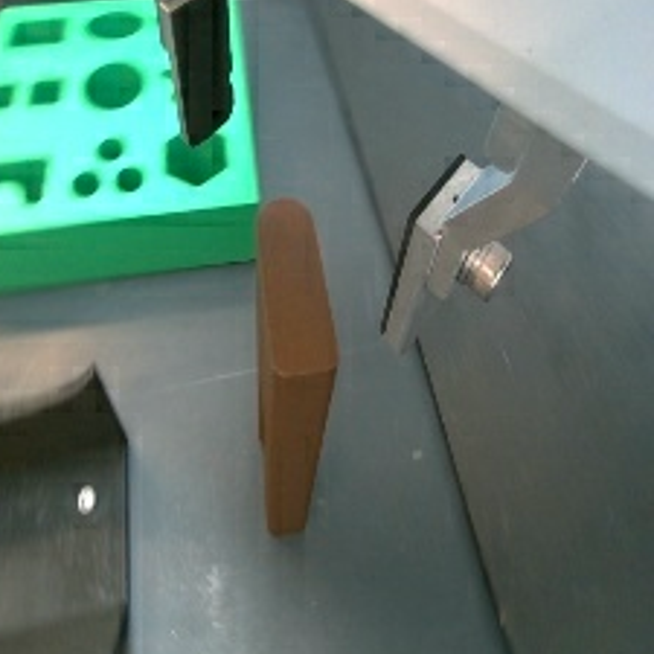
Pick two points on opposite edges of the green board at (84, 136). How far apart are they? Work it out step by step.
True span ~ 23.0 cm
Endpoints: (70, 5), (100, 276)
Span in the image = sqrt((100 - 70)**2 + (276 - 5)**2) = 273 px
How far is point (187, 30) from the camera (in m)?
0.13
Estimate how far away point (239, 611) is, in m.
0.26
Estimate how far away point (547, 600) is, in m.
0.23
